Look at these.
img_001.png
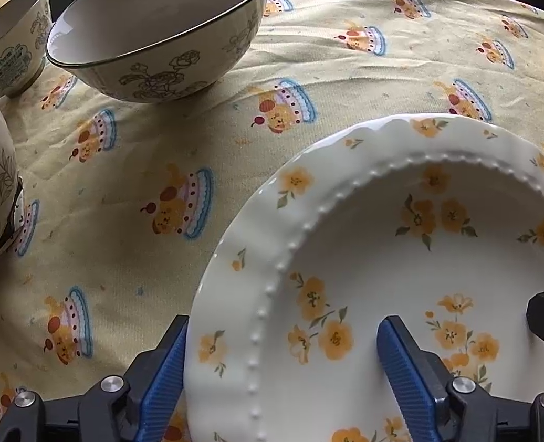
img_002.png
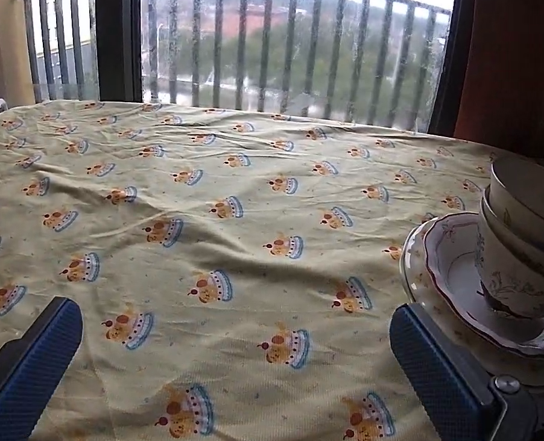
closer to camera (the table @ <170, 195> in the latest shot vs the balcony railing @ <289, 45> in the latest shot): The table
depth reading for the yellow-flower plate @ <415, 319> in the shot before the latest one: 11.9 centimeters
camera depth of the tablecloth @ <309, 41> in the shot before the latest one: 19.4 centimeters
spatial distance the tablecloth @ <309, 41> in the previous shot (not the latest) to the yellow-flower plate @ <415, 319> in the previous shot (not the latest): 18.1 centimeters
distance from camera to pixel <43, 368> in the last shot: 7.9 centimeters
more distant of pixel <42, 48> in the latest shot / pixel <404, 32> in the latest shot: Pixel <42, 48> in the latest shot
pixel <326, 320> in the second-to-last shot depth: 11.8 centimeters
